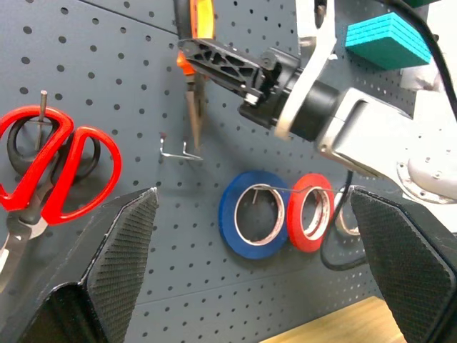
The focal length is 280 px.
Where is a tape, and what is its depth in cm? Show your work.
Location: (307, 239)
Opposite edges: (299, 248), (320, 174)
Size in pixels = √((320 − 299)² + (248 − 174)²) = 77 px
Physical size ≈ 11.6 cm
Depth = focal length × physical size ÷ size in pixels = 280 × 11.6 ÷ 77 = 42.2 cm
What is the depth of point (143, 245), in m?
0.09
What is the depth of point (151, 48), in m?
0.29
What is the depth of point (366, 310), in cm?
51.5
